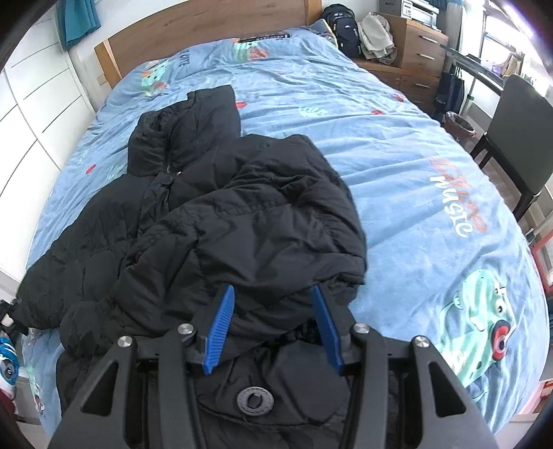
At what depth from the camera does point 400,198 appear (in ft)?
0.980

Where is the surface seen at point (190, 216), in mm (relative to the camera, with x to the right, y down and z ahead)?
(-85, -16, 208)

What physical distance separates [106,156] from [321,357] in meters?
0.733

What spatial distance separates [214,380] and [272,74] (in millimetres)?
844

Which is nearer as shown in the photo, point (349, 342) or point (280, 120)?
point (349, 342)

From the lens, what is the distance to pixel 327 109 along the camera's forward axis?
0.462m

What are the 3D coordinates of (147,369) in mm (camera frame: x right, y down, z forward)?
(-50, 55, 61)

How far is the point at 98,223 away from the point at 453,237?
607mm

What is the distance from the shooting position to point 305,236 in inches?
7.57

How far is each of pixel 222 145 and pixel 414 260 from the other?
13.77 inches

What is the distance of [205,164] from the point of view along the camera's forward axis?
11.89 inches

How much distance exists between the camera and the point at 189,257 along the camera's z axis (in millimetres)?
185

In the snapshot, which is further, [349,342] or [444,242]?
[444,242]

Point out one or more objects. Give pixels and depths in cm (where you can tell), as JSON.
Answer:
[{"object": "black jacket", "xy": [221, 225], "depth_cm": 20.3}, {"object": "chair", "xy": [518, 137]}, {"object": "dresser", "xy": [414, 51]}, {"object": "bed", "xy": [414, 172], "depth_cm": 32.5}, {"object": "headboard", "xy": [207, 31]}]

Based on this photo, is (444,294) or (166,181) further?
(166,181)

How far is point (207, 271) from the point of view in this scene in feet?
0.589

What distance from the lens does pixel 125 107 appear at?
2.322 feet

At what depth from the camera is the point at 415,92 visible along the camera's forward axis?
3.447ft
